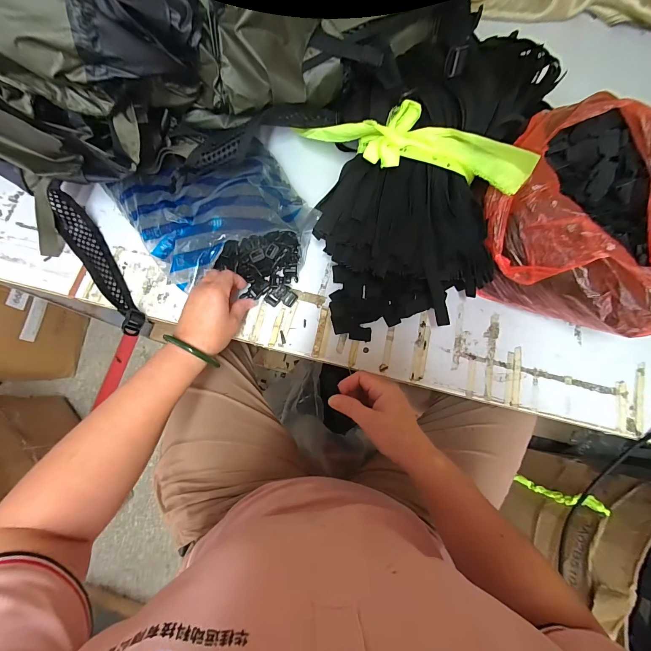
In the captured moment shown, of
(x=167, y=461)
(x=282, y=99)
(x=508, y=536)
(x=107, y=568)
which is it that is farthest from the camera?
(x=107, y=568)

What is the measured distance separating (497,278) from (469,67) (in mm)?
256

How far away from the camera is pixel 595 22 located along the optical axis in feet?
1.941

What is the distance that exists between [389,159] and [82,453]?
0.436 m

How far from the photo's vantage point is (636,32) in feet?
1.898

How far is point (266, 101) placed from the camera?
16.72 inches

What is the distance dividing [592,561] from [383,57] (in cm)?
91.7

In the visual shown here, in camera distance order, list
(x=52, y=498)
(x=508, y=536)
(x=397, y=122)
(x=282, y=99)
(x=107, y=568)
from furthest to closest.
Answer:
(x=107, y=568)
(x=282, y=99)
(x=397, y=122)
(x=508, y=536)
(x=52, y=498)

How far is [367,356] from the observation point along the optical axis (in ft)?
1.444

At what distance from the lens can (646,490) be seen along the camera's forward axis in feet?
1.933

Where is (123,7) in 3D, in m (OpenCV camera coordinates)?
(-0.204, -0.322, 0.317)

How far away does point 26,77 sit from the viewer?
31.0cm

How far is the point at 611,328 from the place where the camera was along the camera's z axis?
353 millimetres

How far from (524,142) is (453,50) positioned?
130mm

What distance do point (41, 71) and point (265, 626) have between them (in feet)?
1.644

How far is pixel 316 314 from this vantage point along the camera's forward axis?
17.87 inches

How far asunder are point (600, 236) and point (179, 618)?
0.458 metres

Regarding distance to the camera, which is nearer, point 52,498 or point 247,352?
point 52,498

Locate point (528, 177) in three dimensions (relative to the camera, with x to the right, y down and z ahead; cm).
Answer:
(22.4, -16.3, 34.6)

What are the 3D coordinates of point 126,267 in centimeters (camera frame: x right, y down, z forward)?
(-29.9, -8.6, 47.0)

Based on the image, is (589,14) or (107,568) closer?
(589,14)

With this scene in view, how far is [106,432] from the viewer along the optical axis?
29.2cm
